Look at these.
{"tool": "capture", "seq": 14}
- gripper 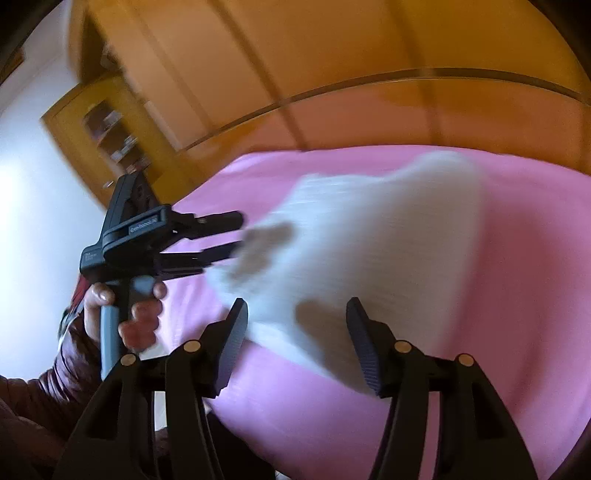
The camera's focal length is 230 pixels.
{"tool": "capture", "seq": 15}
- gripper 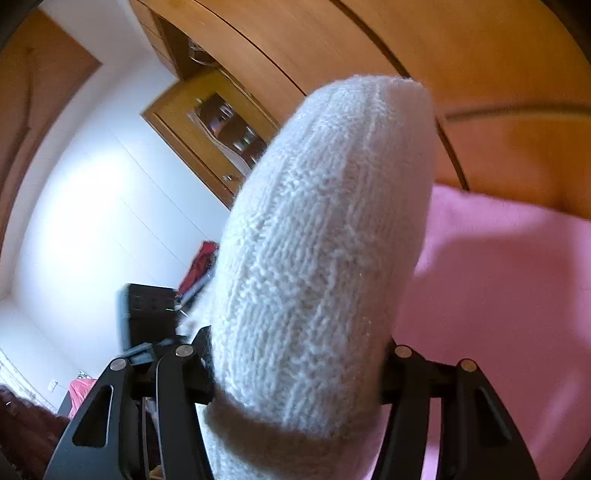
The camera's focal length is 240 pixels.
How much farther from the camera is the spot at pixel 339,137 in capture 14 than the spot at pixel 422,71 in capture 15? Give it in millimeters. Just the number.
265
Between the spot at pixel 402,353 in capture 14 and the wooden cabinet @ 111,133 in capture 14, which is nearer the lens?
spot at pixel 402,353 in capture 14
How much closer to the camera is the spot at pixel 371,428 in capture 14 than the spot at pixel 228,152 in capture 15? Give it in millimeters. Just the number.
1709
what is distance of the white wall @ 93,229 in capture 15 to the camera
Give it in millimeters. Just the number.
1590
